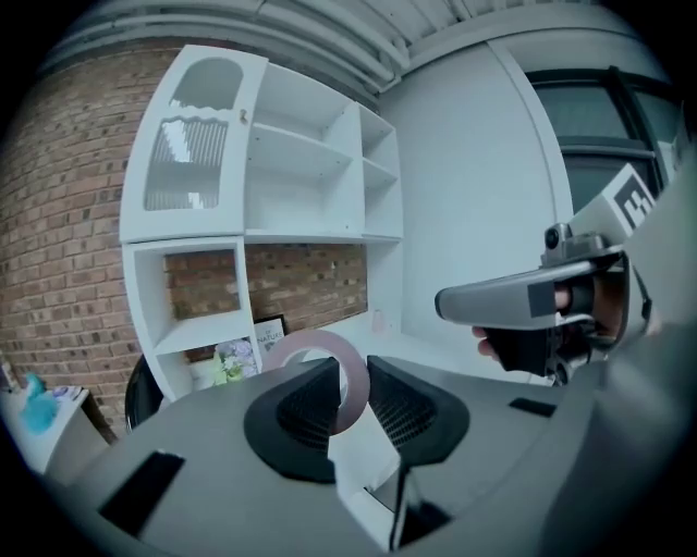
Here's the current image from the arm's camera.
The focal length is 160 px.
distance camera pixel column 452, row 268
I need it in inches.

36.1 in

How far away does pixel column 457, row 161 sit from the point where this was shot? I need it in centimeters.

77.8 cm

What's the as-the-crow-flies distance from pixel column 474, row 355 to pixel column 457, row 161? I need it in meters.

1.186 m

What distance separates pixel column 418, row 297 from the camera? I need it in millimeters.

1094 mm

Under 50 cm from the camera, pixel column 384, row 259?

no

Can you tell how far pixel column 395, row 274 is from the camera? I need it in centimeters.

85.9 cm

